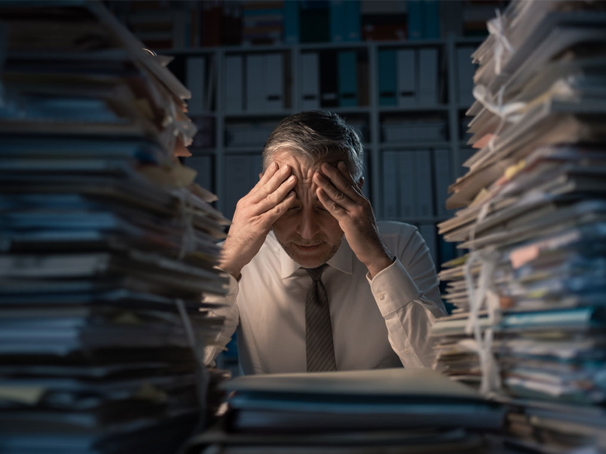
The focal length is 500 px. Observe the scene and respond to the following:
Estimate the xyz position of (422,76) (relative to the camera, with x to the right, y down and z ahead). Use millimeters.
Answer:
(748, -949, 3156)

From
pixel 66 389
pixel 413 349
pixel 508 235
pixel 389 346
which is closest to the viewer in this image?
pixel 66 389

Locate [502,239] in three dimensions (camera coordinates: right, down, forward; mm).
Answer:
(198, 12, 499)

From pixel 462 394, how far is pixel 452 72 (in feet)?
9.92

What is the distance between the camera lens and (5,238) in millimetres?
392

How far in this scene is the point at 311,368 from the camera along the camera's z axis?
1.61 meters

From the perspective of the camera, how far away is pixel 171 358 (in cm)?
52

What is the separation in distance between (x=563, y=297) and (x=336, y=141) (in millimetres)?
1158

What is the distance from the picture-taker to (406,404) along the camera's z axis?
41 cm

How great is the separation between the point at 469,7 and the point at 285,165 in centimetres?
248

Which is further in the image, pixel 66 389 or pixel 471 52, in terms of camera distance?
pixel 471 52

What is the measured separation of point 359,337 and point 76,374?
1439 millimetres

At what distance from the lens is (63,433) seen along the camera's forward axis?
0.38m

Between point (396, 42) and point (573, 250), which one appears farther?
point (396, 42)

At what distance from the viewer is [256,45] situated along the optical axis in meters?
3.29

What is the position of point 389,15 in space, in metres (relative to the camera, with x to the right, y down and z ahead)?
(0.56, -1.38, 3.27)

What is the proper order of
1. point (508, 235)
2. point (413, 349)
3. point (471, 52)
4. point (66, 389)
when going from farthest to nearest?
point (471, 52) → point (413, 349) → point (508, 235) → point (66, 389)

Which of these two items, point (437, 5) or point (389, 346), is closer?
point (389, 346)

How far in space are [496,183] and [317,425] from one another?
313mm

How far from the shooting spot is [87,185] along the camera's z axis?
409mm

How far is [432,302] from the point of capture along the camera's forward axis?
1.25 m

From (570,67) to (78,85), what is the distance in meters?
0.41

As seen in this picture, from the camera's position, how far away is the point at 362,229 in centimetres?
134
